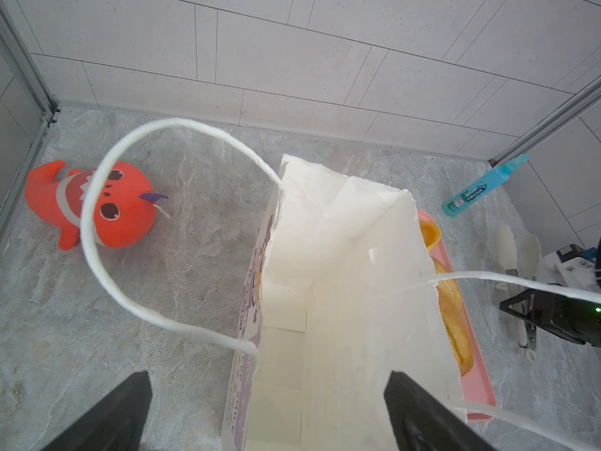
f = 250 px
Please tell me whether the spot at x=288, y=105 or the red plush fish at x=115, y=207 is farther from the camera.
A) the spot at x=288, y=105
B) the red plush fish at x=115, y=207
A
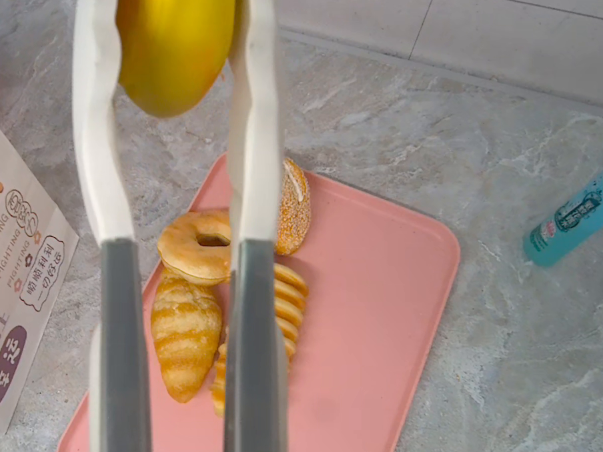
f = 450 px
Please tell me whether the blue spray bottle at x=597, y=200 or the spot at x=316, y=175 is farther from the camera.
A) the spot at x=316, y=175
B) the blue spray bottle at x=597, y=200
A
